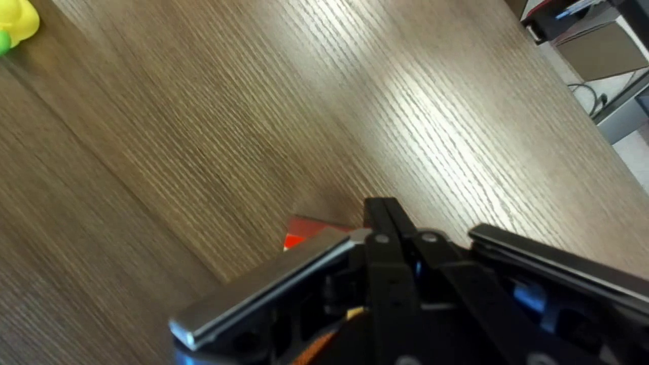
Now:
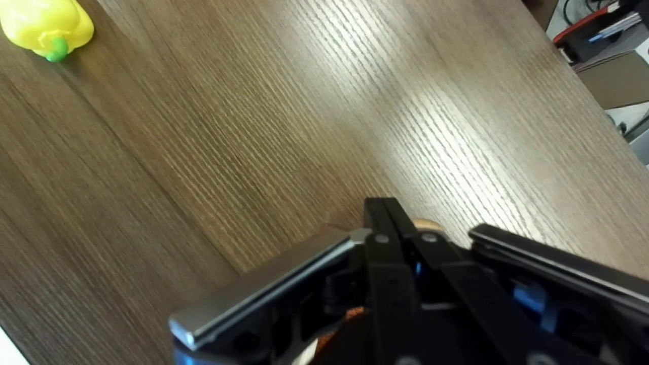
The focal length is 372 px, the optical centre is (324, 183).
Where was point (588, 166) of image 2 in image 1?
[555, 146]
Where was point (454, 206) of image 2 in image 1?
[422, 192]
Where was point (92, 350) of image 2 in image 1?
[62, 350]
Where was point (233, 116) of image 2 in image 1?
[193, 107]
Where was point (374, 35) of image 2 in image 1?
[336, 17]
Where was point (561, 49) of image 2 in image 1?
[528, 27]
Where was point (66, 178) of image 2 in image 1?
[23, 177]
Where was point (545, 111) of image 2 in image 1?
[512, 92]
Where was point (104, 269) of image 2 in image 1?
[69, 269]
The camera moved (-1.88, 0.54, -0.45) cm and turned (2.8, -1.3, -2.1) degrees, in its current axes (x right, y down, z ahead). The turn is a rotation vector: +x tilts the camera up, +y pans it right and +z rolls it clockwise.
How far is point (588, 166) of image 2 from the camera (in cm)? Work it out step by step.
In image 1: (555, 146)
Lens distortion: small
Without the rotation = (555, 146) rotated by (-2.8, 1.3, 2.1) degrees = (567, 173)
Parallax in x = 567 - 588 = -21 px
Pixels from centre = 567 - 324 = 243 px
Depth = (focal length * move right - pixels from centre * move ahead) / parallax = (372 * (-1.88) - 243 * (-0.45)) / (-21) = (-699.36 - (-109.35)) / (-21) = -590.01 / (-21) = 28.1 cm
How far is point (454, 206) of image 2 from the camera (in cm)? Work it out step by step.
In image 1: (422, 192)
Lens distortion: small
Without the rotation = (422, 192) rotated by (-2.8, 1.3, 2.1) degrees = (431, 214)
Parallax in x = 431 - 454 = -23 px
Pixels from centre = 431 - 324 = 107 px
Depth = (focal length * move right - pixels from centre * move ahead) / parallax = (372 * (-1.88) - 107 * (-0.45)) / (-23) = (-699.36 - (-48.15)) / (-23) = -651.21 / (-23) = 28.3 cm
